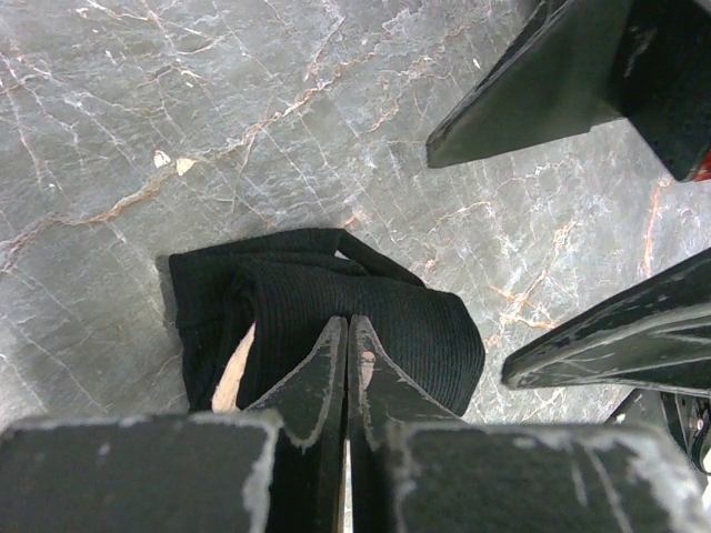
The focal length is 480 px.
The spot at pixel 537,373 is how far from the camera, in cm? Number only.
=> 12.1
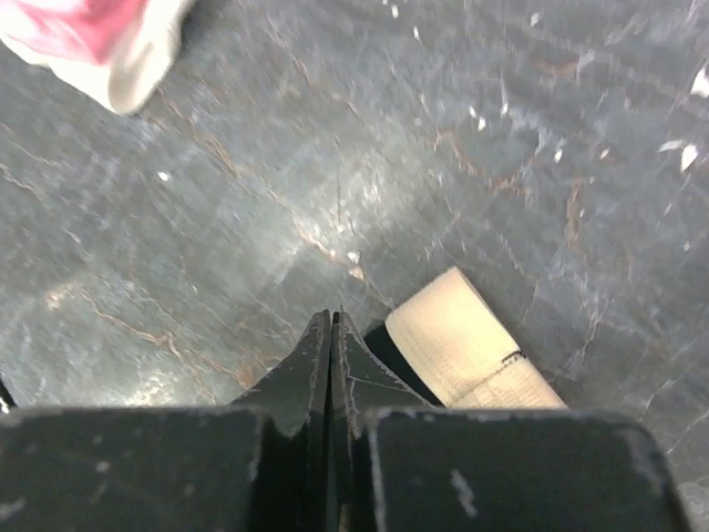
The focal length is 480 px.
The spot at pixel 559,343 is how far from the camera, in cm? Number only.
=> 18.5
